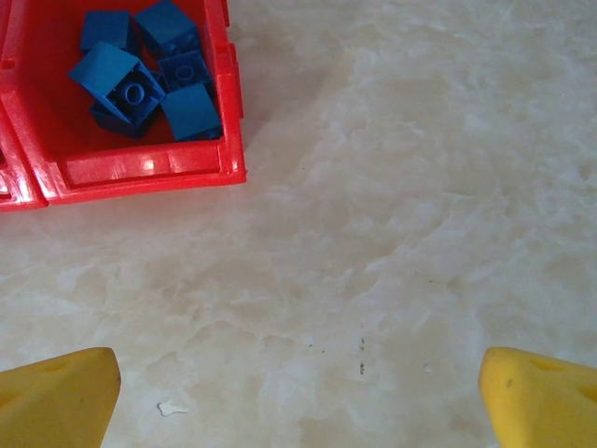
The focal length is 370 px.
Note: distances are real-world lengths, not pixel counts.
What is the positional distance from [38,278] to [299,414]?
182mm

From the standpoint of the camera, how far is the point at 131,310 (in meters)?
0.226

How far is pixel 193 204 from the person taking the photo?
254 millimetres

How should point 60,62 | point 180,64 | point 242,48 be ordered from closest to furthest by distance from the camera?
point 60,62
point 180,64
point 242,48

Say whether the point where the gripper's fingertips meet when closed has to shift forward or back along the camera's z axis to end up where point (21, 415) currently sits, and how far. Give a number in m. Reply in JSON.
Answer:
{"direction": "back", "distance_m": 0.031}

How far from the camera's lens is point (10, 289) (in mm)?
226

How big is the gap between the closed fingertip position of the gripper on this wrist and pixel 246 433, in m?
0.139

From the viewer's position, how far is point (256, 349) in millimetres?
221

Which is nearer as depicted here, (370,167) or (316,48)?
(370,167)

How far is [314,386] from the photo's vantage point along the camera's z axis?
0.705 ft

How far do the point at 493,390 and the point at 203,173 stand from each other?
188 millimetres

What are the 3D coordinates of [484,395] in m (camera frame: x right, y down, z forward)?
(0.048, 0.043, 0.094)

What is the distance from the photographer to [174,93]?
0.247 metres

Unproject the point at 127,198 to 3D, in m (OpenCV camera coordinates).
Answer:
(-0.119, -0.021, 0.253)

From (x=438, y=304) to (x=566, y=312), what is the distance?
0.086 metres

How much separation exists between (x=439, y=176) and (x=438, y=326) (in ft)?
0.362

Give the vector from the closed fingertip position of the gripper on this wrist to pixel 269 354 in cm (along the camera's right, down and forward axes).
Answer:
(-1.8, 4.1, 12.7)

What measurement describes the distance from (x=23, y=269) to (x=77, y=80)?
123mm

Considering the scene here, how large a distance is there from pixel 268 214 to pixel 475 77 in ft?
0.718

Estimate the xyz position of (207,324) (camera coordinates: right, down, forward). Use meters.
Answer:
(-0.056, 0.059, 0.225)

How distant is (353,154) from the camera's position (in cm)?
27.7

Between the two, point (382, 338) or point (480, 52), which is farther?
point (480, 52)

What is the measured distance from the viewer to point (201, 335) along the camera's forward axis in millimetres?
222

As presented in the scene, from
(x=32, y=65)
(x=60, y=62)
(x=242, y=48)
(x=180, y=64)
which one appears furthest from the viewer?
(x=242, y=48)

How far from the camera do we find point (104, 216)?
0.813ft

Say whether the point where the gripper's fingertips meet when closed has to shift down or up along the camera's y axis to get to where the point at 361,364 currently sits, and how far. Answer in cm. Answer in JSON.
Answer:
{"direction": "down", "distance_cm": 4.7}

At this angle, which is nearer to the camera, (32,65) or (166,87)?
(32,65)
